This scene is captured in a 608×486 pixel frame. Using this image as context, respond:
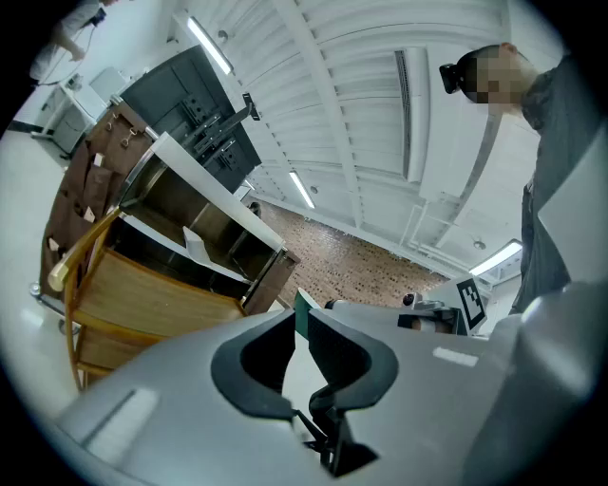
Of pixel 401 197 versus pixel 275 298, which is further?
pixel 401 197

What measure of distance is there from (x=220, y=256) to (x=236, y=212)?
1.272 feet

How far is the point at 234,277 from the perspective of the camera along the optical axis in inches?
28.14

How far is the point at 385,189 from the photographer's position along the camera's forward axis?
2373 millimetres

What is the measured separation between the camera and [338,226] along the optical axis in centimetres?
394.1

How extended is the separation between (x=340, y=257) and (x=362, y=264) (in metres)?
0.56

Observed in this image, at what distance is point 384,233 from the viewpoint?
336.6cm

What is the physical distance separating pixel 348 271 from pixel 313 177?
2465 millimetres

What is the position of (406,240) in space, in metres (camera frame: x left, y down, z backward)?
(-2.455, -0.013, -3.043)

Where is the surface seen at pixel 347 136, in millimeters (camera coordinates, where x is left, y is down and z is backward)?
(-662, -1632, -1882)

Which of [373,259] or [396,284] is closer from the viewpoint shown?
[396,284]

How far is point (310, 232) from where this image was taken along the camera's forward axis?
4190 mm

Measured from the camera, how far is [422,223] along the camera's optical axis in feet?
7.75

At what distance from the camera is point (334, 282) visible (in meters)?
3.23

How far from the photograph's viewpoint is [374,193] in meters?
2.63

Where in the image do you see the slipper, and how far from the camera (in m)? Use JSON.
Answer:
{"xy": [194, 244], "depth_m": 0.561}

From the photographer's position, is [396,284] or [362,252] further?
[362,252]

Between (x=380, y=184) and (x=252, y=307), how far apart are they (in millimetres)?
2712
